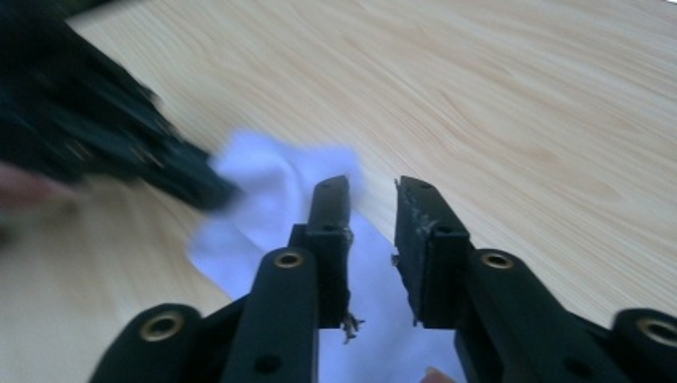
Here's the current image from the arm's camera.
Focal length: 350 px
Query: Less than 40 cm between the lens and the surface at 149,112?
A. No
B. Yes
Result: B
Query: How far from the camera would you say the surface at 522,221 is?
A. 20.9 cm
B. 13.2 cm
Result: A
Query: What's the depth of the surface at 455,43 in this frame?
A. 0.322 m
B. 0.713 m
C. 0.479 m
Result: A
